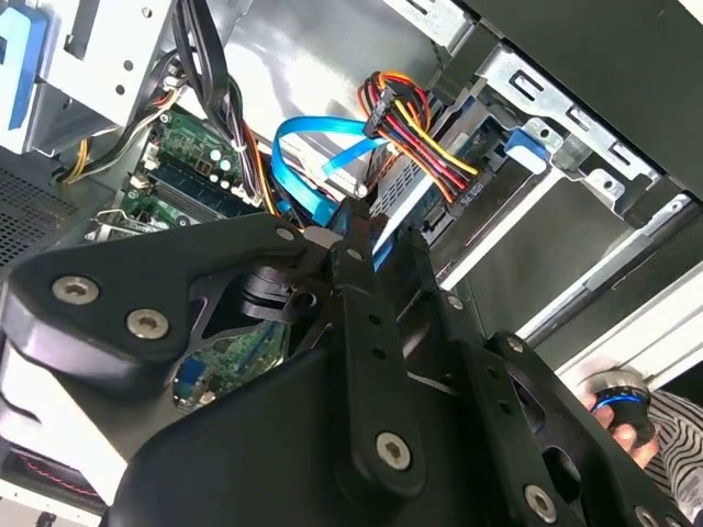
Input: For this image, determine the depth of point [113, 320]. (Unit: m) Leave out the unit.
Output: 0.068
Input: quick check: point [603, 52] or point [333, 333] closer to cam?
Output: point [333, 333]
Input: What's the depth to point [197, 118]? (Unit: m) Leave out the unit.
Output: 0.320
Input: Identify the one closer to the camera: point [187, 509] or point [622, 502].
Output: point [187, 509]
Input: How much distance separates the camera from point [480, 168]? (Unit: m) Leave out the unit.
Output: 0.173
